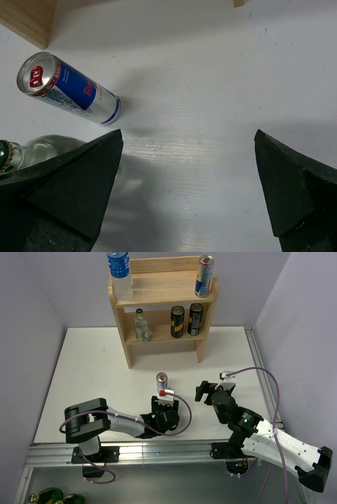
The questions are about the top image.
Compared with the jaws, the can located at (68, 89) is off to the left.
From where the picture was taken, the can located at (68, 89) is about 10.5 in away.
